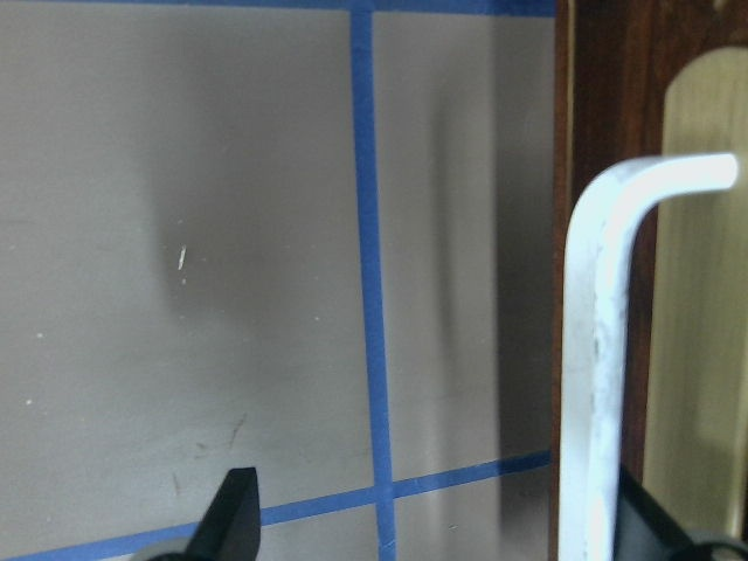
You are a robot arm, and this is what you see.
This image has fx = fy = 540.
| sideways offset of the white handle seen at (x=596, y=352) from fingertips (cm; use signs: + is right) | 3.6 |
| Aim at the white handle seen at (x=596, y=352) image vertical direction | up |
